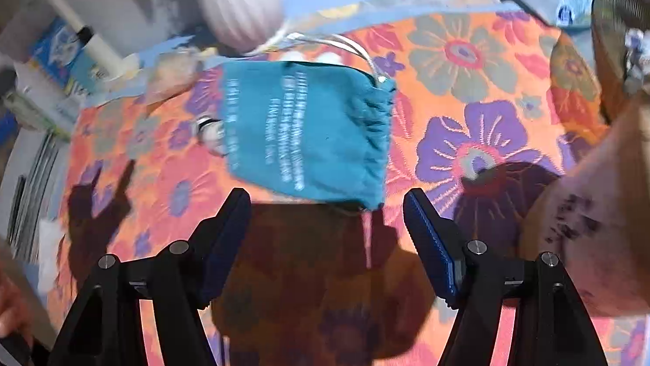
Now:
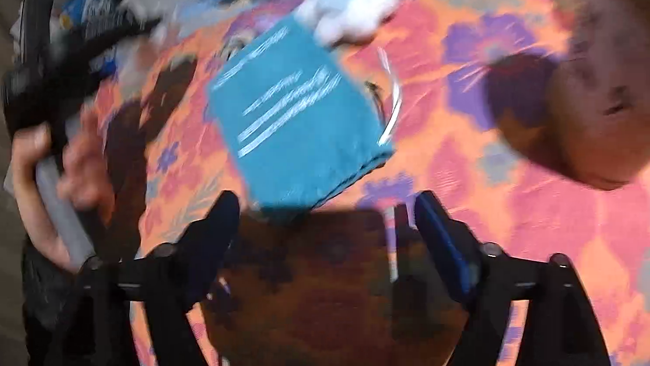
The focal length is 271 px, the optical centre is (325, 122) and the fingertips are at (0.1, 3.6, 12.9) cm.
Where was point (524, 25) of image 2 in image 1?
[514, 118]
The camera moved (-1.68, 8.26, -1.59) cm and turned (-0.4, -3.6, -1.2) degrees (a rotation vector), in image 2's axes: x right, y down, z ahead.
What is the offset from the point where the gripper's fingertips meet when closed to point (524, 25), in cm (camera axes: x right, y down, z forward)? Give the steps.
In image 1: (514, 118)
Lens distortion: too large to triangulate
Estimated depth ≈ 17.7 cm
Right of the camera ≈ 17.3 cm
Down from the camera ≈ -8.4 cm
From the fingertips = (right, down, depth) - fingertips = (17.3, -8.4, 17.7) - (0.1, 3.6, 12.9) = (17.2, -12.0, 4.8) cm
Would the fingertips close on that exact spot? no
